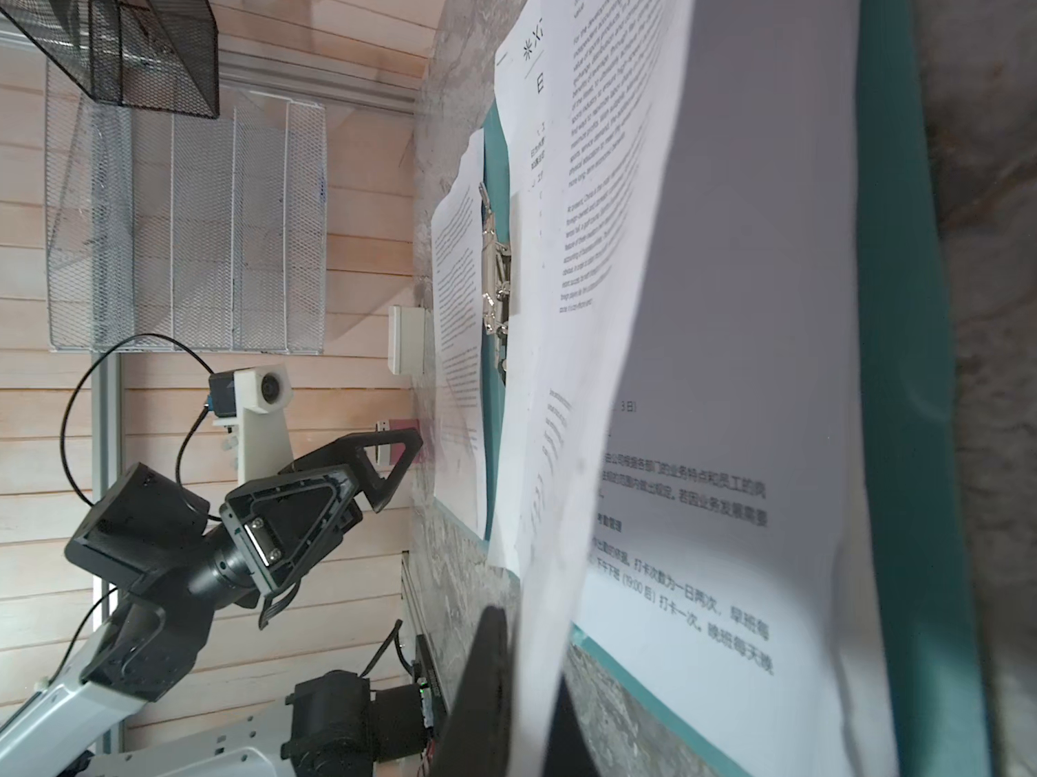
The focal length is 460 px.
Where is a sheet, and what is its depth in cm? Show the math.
Position in the image: (455, 223)
Endpoints: (455, 180), (459, 520)
Size in the image = √((459 − 455)² + (520 − 180)²) = 340 px
Real size ≈ 30.1 cm
Distance = focal length × real size ÷ size in the image = 460 × 30.1 ÷ 340 = 40.7 cm
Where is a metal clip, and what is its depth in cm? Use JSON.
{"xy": [497, 289], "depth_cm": 31.5}
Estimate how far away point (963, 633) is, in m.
0.080
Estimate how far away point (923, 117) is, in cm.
8.7
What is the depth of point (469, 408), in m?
0.394
